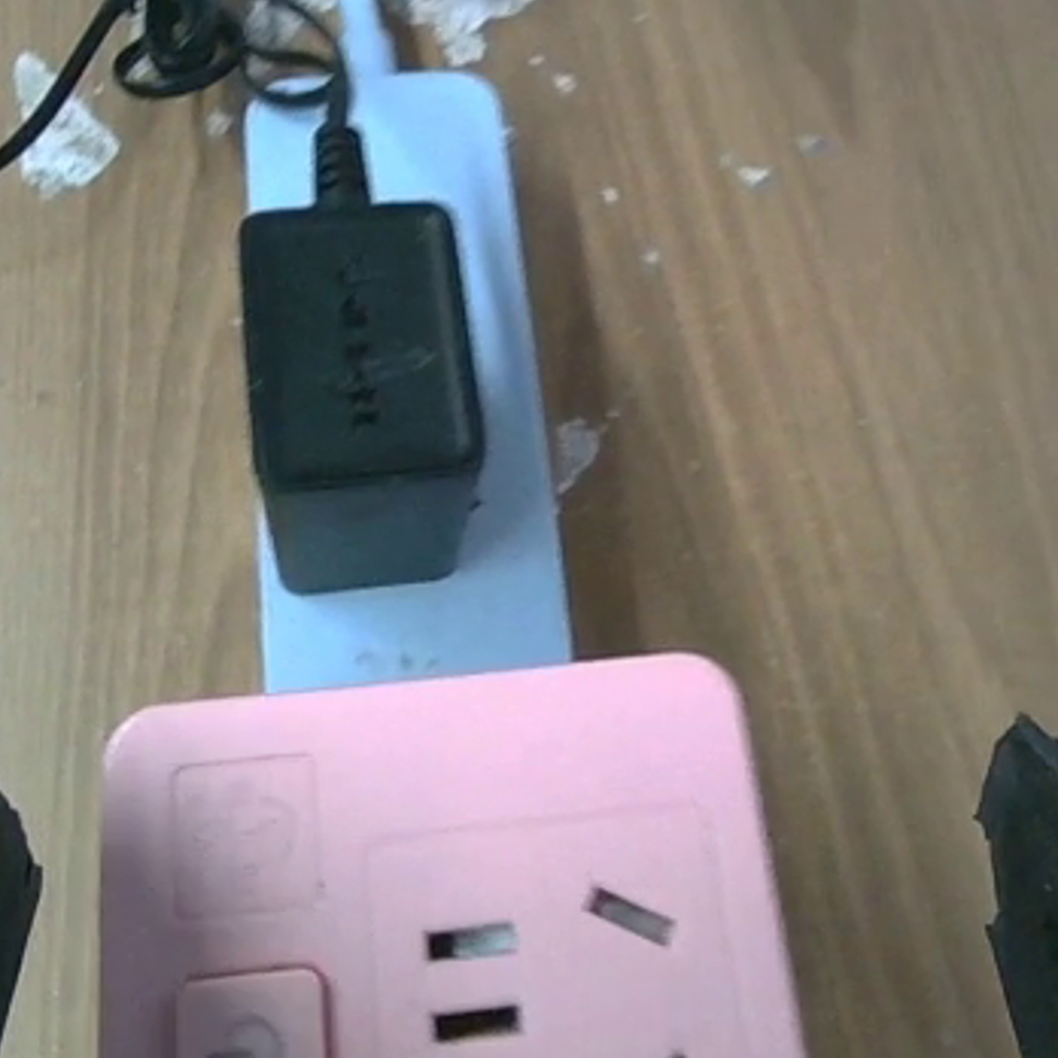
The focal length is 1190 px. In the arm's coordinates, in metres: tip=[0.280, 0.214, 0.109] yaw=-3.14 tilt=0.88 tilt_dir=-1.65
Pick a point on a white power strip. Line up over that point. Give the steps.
White power strip: pixel (430, 126)
Spot straight below the gripper: (495, 824)
Gap right in the picture: about -0.006 m
Gap up in the picture: about 0.116 m
Picture right, in the arm's axes = (cos(yaw), sin(yaw)) = (cos(-3.14), sin(-3.14)) = (-1.000, -0.002)
Picture up, in the arm's axes = (-sin(yaw), cos(yaw)) = (0.002, -1.000)
Move = gap right * picture right + gap up * picture up = -0.006 * (-1.000, -0.002) + 0.116 * (0.002, -1.000) = (0.006, -0.116) m
Goal = tip + move = (0.280, 0.214) + (0.006, -0.116) = (0.286, 0.098) m
Distance to move = sqrt(0.006^2 + (-0.116)^2) = 0.116 m
Lined up to begin with (within 0.02 m)? 0.116 >= 0.02, so no
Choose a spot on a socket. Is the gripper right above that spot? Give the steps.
Socket: pixel (418, 904)
Spot straight below the gripper: (495, 824)
Gap right in the picture: about -0.007 m
Gap up in the picture: about -0.006 m
Picture right, in the arm's axes = (cos(yaw), sin(yaw)) = (cos(-3.14), sin(-3.14)) = (-1.000, -0.002)
Picture up, in the arm's axes = (-sin(yaw), cos(yaw)) = (0.002, -1.000)
Move = gap right * picture right + gap up * picture up = -0.007 * (-1.000, -0.002) + (-0.006) * (0.002, -1.000) = (0.007, 0.006) m
Goal = tip + move = (0.280, 0.214) + (0.007, 0.006) = (0.287, 0.220) m
Distance to move = sqrt(0.007^2 + 0.006^2) = 0.009 m
Lined up (within 0.02 m)? 0.009 < 0.02, so yes
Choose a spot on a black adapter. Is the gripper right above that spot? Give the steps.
Black adapter: pixel (363, 399)
Spot straight below the gripper: (495, 824)
Gap right in the picture: about -0.014 m
Gap up in the picture: about 0.046 m
Picture right, in the arm's axes = (cos(yaw), sin(yaw)) = (cos(-3.14), sin(-3.14)) = (-1.000, -0.002)
Picture up, in the arm's axes = (-sin(yaw), cos(yaw)) = (0.002, -1.000)
Move = gap right * picture right + gap up * picture up = -0.014 * (-1.000, -0.002) + 0.046 * (0.002, -1.000) = (0.014, -0.046) m
Goal = tip + move = (0.280, 0.214) + (0.014, -0.046) = (0.294, 0.168) m
Distance to move = sqrt(0.014^2 + (-0.046)^2) = 0.048 m
Lined up (within 0.02 m)? 0.048 >= 0.02, so no
